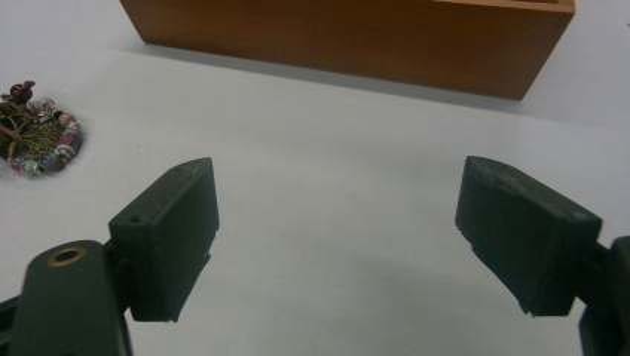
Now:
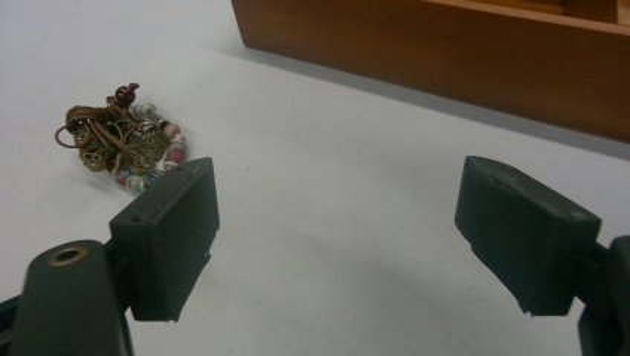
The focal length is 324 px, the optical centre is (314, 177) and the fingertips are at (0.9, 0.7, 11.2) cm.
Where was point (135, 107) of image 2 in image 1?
[34, 103]
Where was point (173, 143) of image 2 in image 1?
[66, 129]
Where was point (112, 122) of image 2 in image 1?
[6, 116]
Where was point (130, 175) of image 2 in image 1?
[24, 160]
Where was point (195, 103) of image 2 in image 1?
[94, 95]
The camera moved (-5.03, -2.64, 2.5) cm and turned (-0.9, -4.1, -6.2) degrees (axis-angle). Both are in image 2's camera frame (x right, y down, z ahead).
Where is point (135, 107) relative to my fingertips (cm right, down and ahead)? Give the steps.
Same point in image 1: (34, 103)
Lens distortion: small
With the camera's turn undone = (34, 103) rotated by (0.9, 4.1, 6.2) degrees = (80, 75)
Disparity in x = 80 − 135 = -55 px
Pixels from centre = 80 − 314 = -234 px
Depth = (focal length × move right − pixels from centre × move ahead) ÷ disparity = (324 × (-5.03) − (-234) × 2.5) ÷ (-55) = (-1629.72 − (-585)) ÷ (-55) = -1044.72 ÷ (-55) = 19.0 cm
Right of the camera = (x − centre x) × depth ÷ focal length = (135 − 314) × 19.0 ÷ 324 = -10.5 cm
Down from the camera = (y − centre y) × depth ÷ focal length = (107 − 177) × 19.0 ÷ 324 = -4.1 cm
From the fingertips = (right, down, depth) − fingertips = (-10.5, -4.1, 19.0) − (0.9, 0.7, 11.2) = (-11.4, -4.8, 7.8) cm
Would the fingertips close on that exact spot? no
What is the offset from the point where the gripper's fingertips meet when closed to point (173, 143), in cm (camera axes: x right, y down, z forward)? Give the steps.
Same point in image 1: (66, 129)
Lens distortion: small
With the camera's turn undone = (66, 129) rotated by (0.9, 4.1, 6.2) degrees = (107, 102)
Disparity in x = 107 − 173 = -66 px
Pixels from centre = 107 − 314 = -207 px
Depth = (focal length × move right − pixels from centre × move ahead) ÷ disparity = (324 × (-5.03) − (-207) × 2.5) ÷ (-66) = (-1629.72 − (-517.5)) ÷ (-66) = -1112.22 ÷ (-66) = 16.9 cm
Right of the camera = (x − centre x) × depth ÷ focal length = (173 − 314) × 16.9 ÷ 324 = -7.4 cm
Down from the camera = (y − centre y) × depth ÷ focal length = (143 − 177) × 16.9 ÷ 324 = -1.8 cm
From the fingertips = (right, down, depth) − fingertips = (-7.4, -1.8, 16.9) − (0.9, 0.7, 11.2) = (-8.3, -2.5, 5.7) cm
Would the fingertips close on that exact spot? no
